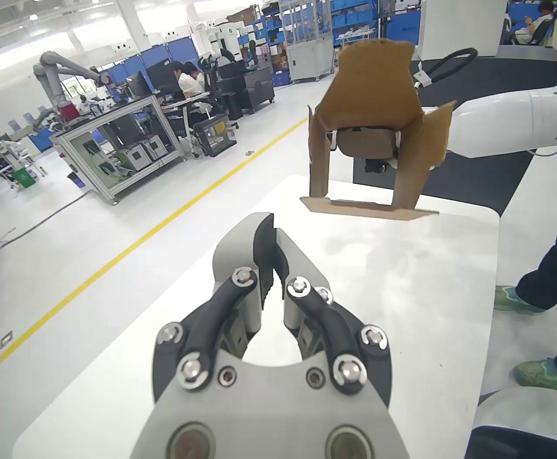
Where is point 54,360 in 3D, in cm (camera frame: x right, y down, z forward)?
(-138.4, 81.8, 118.6)

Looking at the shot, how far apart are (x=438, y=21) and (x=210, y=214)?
1788mm

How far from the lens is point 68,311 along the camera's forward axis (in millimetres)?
1451

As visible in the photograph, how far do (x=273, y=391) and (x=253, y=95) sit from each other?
466.6cm

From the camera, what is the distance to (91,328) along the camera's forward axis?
130.4 cm

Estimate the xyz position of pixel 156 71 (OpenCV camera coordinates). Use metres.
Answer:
(-1.441, -2.012, 2.470)

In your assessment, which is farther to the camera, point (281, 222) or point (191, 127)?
point (191, 127)

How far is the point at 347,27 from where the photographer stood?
17.100 ft

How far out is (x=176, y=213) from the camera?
2046 millimetres

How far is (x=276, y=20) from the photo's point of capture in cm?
570.9

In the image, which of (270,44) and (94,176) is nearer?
(94,176)

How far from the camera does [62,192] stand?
3.54m

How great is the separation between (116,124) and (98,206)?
1.18 meters

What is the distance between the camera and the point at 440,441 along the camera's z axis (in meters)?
0.23

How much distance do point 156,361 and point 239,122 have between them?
440.2cm

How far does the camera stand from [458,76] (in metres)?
0.67

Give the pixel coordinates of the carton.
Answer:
[370, 95]

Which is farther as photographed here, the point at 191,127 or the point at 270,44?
the point at 270,44
